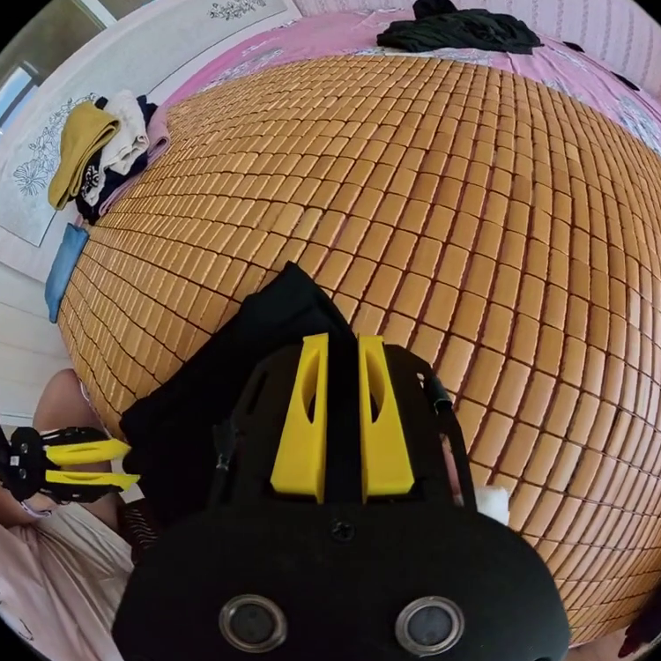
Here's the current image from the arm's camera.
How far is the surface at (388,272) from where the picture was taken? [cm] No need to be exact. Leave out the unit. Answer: 20
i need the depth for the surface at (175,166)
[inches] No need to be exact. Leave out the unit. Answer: 14
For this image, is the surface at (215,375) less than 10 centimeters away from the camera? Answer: no
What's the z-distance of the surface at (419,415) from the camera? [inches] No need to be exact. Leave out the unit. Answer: 3
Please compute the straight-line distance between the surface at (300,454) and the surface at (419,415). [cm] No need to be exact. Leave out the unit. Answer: 4
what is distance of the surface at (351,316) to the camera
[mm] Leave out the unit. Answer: 199
